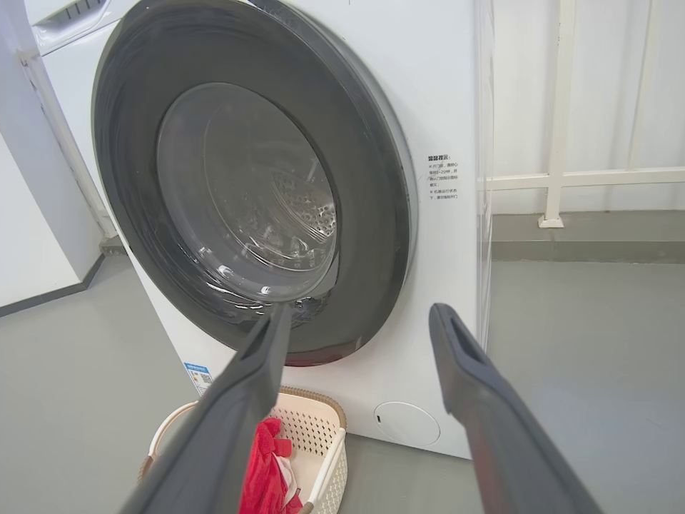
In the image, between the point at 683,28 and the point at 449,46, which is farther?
the point at 683,28

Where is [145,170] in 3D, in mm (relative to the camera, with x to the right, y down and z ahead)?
(-281, -123, 496)

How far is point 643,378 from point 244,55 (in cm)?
83.4

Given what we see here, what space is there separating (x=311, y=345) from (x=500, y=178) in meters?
0.866

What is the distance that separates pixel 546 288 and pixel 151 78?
996mm

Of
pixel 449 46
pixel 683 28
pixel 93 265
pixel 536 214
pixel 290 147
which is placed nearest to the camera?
pixel 449 46

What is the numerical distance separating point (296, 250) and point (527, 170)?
871mm

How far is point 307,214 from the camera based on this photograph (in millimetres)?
468

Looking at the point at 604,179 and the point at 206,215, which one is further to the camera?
the point at 604,179

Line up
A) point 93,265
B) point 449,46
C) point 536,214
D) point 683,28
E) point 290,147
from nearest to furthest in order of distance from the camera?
point 449,46, point 290,147, point 683,28, point 536,214, point 93,265

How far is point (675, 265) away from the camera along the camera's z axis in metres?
0.938

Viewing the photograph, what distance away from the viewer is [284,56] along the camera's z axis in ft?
1.034

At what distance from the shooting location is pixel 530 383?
0.670 m

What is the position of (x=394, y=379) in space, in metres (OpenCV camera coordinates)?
(0.074, 0.177, 0.506)

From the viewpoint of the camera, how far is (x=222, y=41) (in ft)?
1.103

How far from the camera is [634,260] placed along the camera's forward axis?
3.184ft

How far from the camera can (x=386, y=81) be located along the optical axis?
0.337 meters

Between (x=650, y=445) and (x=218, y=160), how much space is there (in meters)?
0.775

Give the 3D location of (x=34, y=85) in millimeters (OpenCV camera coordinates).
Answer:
(-1398, -779, 1541)

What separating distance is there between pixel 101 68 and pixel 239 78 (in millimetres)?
193

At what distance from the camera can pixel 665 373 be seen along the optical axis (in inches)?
24.81

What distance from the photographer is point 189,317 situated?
0.567m

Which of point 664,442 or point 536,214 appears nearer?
point 664,442
